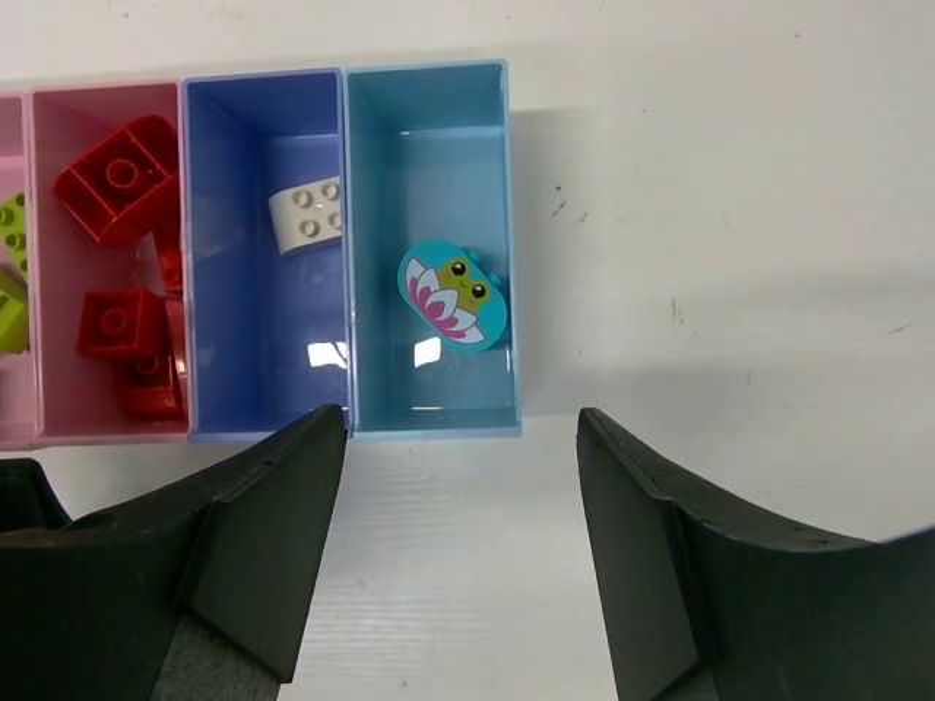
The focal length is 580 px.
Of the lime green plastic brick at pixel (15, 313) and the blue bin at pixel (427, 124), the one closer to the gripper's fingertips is the blue bin.
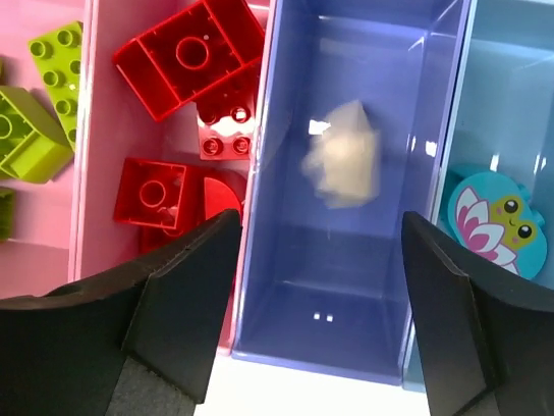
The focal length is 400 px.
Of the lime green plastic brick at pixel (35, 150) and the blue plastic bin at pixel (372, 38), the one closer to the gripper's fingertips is the blue plastic bin.
